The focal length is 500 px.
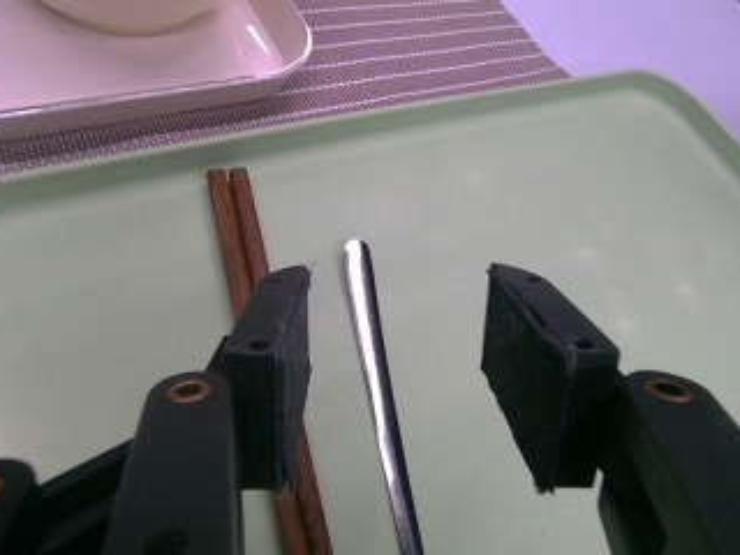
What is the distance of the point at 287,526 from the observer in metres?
0.132

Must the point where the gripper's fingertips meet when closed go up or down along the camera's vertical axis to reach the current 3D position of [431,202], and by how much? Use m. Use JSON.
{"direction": "up", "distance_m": 0.038}

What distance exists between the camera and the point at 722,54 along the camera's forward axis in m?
0.376

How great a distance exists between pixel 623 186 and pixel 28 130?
10.16 inches

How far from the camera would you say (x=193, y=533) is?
0.047 meters

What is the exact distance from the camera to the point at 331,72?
0.232 m

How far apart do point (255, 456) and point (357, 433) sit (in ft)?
0.265

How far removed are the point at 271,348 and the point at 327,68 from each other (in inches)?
7.59

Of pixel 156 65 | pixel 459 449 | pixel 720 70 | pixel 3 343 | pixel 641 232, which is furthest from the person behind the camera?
pixel 720 70

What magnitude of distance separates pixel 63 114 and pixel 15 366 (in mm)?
84

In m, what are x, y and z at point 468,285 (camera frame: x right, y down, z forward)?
(0.037, 0.003, 0.194)

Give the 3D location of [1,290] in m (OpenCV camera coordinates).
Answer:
(-0.107, 0.004, 0.140)

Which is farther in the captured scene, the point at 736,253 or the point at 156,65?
the point at 736,253

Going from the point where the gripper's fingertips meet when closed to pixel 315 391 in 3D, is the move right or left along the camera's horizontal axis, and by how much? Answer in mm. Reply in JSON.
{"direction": "left", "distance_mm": 21}

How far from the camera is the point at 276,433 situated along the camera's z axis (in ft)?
0.246

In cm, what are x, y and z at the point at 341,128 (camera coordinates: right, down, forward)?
(-1.2, -6.0, 20.1)

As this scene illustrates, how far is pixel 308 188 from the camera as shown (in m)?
0.192

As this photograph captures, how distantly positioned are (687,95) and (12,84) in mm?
341

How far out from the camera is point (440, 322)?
182 mm

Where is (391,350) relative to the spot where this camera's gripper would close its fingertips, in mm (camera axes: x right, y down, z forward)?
(3, 17, 56)

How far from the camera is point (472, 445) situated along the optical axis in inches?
6.41

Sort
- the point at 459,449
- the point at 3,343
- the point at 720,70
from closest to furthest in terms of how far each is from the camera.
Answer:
the point at 3,343 < the point at 459,449 < the point at 720,70

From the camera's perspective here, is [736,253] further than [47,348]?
Yes

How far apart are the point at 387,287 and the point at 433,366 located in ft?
0.106

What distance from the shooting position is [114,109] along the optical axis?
171 mm

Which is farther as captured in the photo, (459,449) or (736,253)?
(736,253)

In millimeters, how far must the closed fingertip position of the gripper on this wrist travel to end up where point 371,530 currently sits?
69
